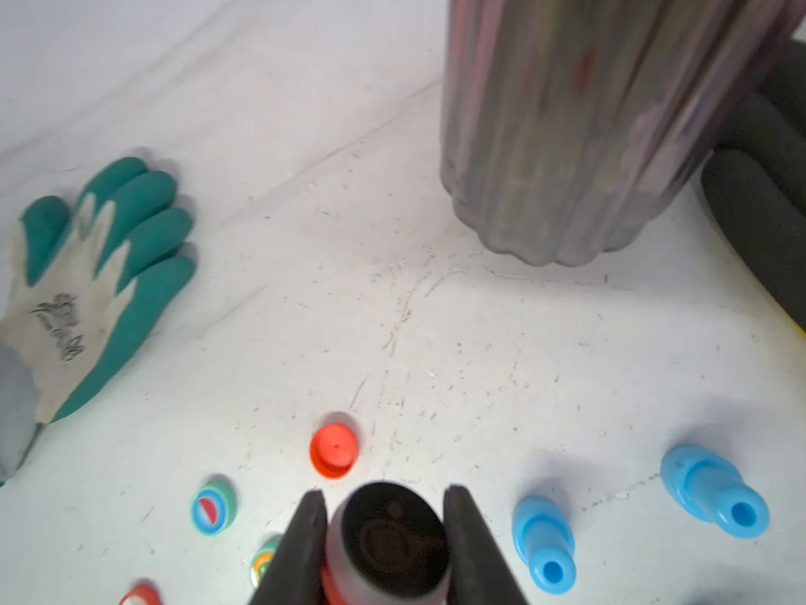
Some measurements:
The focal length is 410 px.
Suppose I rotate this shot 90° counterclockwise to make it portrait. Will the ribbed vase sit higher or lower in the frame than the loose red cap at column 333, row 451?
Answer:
Higher.
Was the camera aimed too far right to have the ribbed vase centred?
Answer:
No.
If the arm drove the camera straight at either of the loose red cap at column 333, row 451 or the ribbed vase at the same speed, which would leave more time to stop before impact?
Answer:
The loose red cap.
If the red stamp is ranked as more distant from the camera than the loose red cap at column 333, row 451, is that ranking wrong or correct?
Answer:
Wrong.
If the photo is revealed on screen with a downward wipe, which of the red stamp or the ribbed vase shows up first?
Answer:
The ribbed vase.
